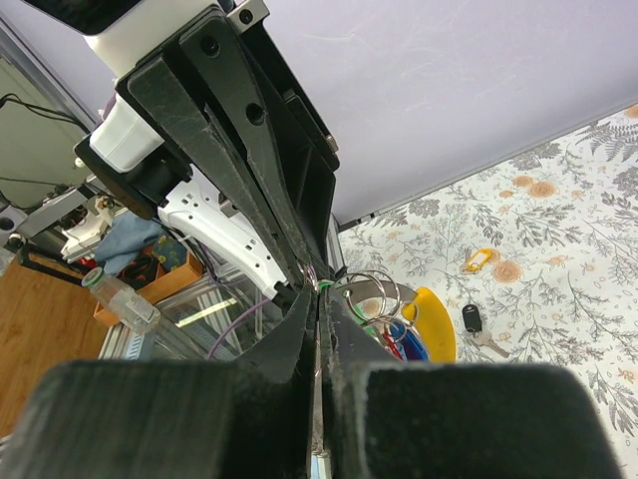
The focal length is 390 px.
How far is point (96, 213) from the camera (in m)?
1.33
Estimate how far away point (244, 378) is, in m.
0.03
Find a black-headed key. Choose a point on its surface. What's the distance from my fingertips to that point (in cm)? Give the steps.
Where the fingertips would meet: at (320, 292), depth ~ 14.9 cm
Black-headed key: at (473, 317), depth ~ 53.3 cm
Ahead = object depth - fingertip depth = 53.3 - 14.9 = 38.4 cm
Right of the fingertips ~ 20.7 cm
Down from the fingertips ~ 8.3 cm
Distance = sqrt(ahead**2 + right**2 + down**2) = sqrt(38.4**2 + 20.7**2 + 8.3**2) = 44.4 cm
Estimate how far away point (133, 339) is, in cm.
84.0
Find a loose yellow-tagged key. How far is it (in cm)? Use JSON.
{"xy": [480, 259], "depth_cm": 60.0}
